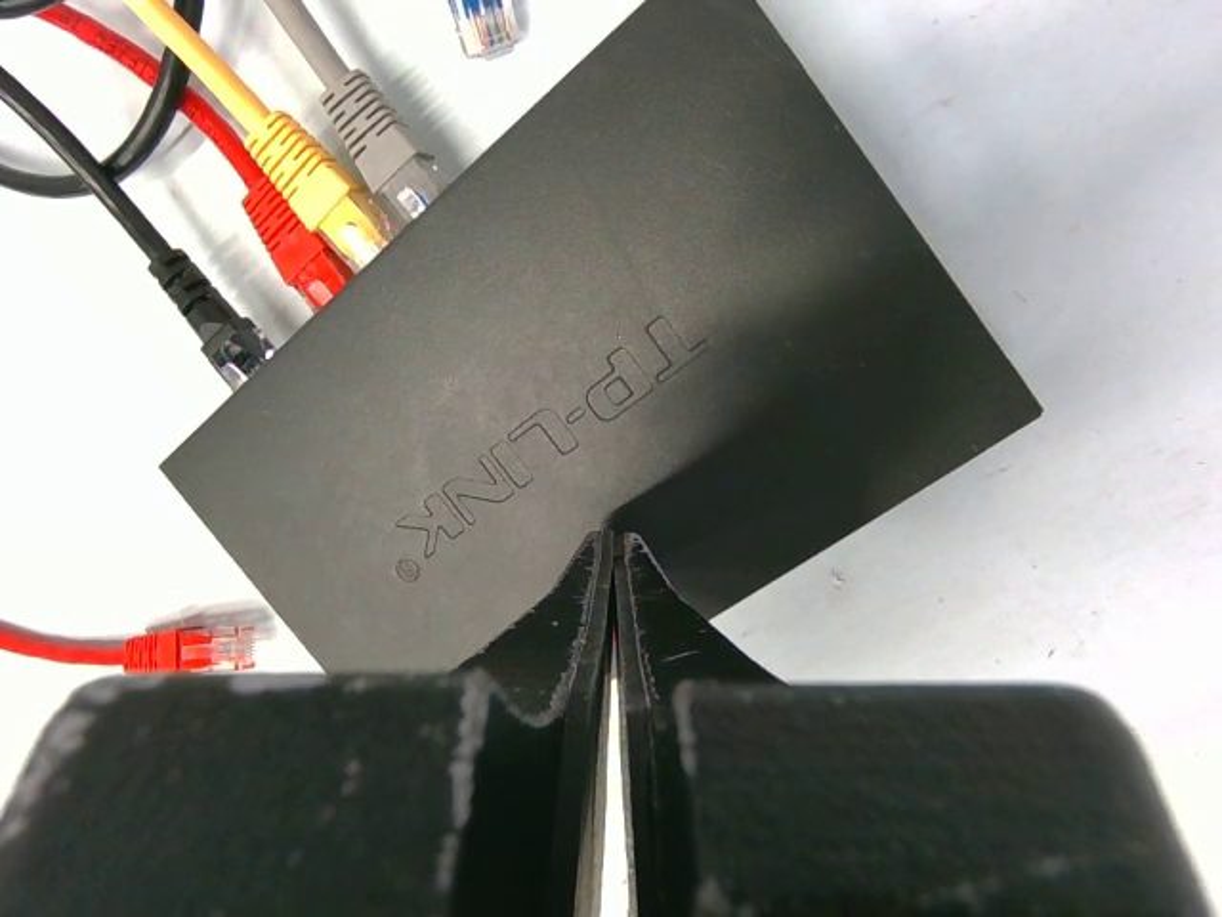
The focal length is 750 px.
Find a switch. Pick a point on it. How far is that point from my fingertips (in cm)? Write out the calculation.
Where the fingertips would meet: pixel (613, 545), depth ≈ 14.9 cm
Switch: pixel (631, 325), depth ≈ 14.2 cm
Forward = object depth - fingertip depth = 14.2 - 14.9 = -0.7 cm
Right of the fingertips ≈ 0.3 cm
Down from the fingertips ≈ -4.2 cm
Distance = √(forward² + right² + down²) = √((-0.7)² + 0.3² + (-4.2)²) = 4.3 cm
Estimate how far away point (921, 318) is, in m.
0.13
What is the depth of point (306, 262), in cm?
16.3
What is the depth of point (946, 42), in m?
0.14
